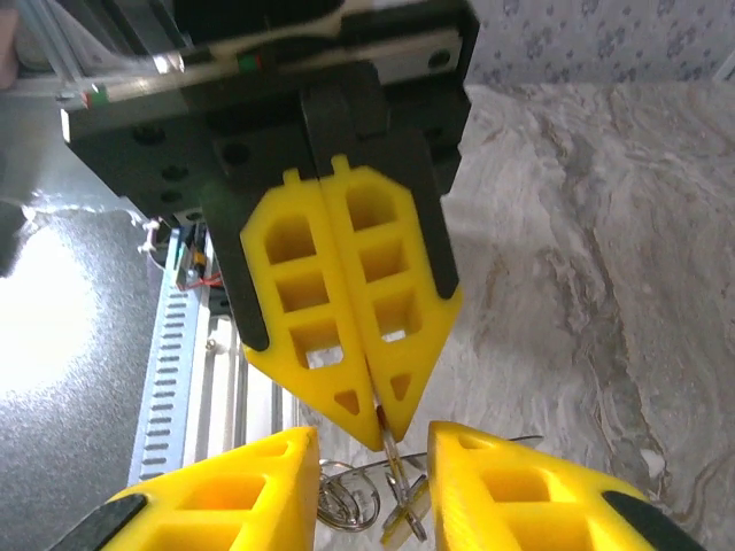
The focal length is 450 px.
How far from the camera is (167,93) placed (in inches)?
3.84

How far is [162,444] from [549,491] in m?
0.365

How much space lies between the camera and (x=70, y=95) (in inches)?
23.44

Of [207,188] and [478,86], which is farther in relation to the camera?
[478,86]

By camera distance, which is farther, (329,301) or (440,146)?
(440,146)

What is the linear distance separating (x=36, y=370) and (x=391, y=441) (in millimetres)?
415

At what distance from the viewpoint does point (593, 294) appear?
457 millimetres

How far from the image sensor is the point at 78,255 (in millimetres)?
454

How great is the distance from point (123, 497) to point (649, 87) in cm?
82.2

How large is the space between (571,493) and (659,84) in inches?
31.70

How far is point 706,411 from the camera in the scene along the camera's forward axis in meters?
0.394

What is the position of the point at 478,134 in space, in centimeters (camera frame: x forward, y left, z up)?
(58.8, -14.4, 18.6)

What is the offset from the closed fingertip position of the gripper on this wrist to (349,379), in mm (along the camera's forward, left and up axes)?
(5, 5, 13)

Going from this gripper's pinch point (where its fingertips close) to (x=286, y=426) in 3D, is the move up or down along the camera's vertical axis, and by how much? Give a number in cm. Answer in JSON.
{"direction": "down", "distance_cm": 8.9}

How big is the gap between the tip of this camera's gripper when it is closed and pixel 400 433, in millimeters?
10

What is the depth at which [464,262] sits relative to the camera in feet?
1.551

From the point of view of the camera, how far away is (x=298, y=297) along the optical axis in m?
0.102

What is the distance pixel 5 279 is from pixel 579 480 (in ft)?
1.759

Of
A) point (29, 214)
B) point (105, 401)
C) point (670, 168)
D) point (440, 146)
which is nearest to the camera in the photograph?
point (440, 146)

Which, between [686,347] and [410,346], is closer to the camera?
[410,346]

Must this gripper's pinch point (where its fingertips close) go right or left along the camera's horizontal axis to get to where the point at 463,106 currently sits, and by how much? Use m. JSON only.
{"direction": "right", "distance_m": 0.026}

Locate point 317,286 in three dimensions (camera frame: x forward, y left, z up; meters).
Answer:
(0.101, 0.012, -0.002)

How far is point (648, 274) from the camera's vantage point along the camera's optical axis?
1.554 ft

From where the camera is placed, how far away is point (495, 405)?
1.276 ft

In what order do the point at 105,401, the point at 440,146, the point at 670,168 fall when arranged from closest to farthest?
the point at 440,146 → the point at 105,401 → the point at 670,168

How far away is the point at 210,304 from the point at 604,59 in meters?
0.699

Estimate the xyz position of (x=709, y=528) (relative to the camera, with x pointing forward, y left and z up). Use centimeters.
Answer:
(34.2, -26.2, -19.4)
